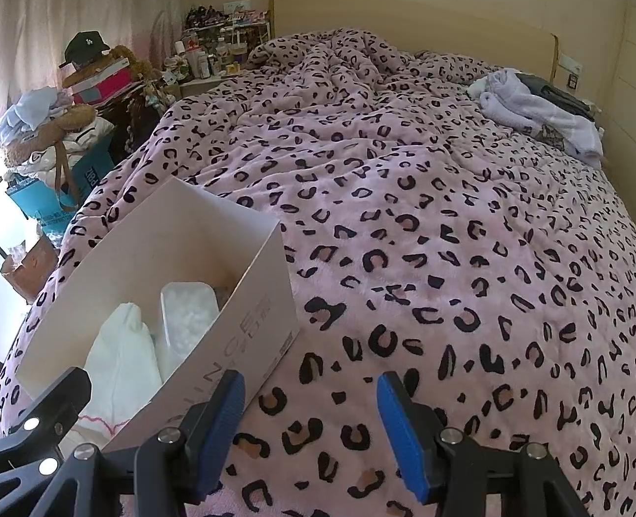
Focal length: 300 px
Question: Give an estimate of the distance between the surface at 389,300 and the surface at 262,126. (in inches) Just the number.
Answer: 22.2

Question: Along the camera's optical axis, how much farther is the surface at 187,163 than the surface at 403,192, in inches? Just the number.
Answer: 4.0

Question: Kindly provide the distance between the surface at 403,192 and the surface at 245,151. (in inches) Just the number.
Answer: 13.3

Question: Which lies at a shorter distance from the camera: the surface at 309,277 or the surface at 519,508?
Answer: surface at 519,508

